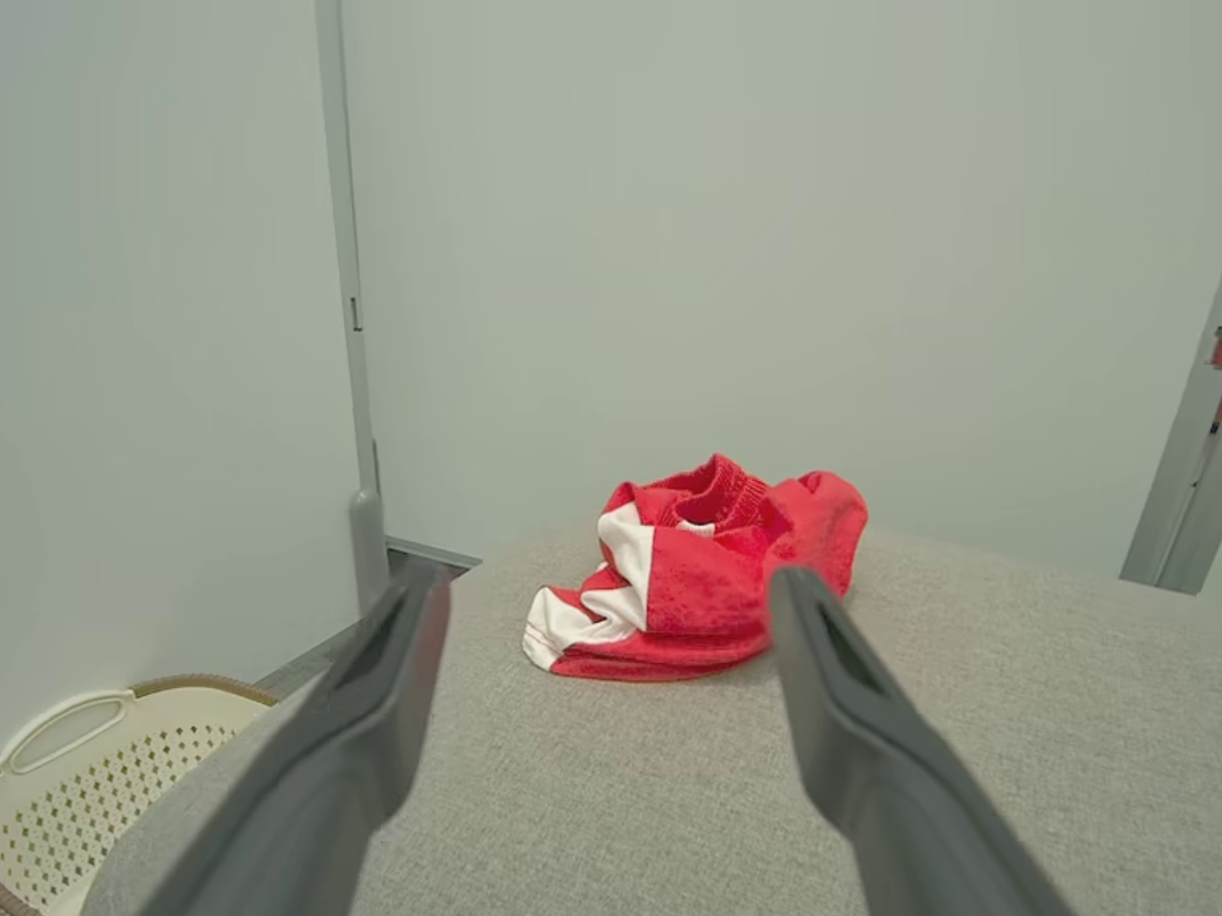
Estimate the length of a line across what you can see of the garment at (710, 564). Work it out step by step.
True size ≈ 19.9 cm
Opposite edges: (527, 623), (865, 515)
Size in the image = √((865 − 527)² + (623 − 515)²) = 355 px
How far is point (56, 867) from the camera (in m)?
0.709
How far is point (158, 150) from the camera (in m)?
0.634
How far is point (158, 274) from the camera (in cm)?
66.4
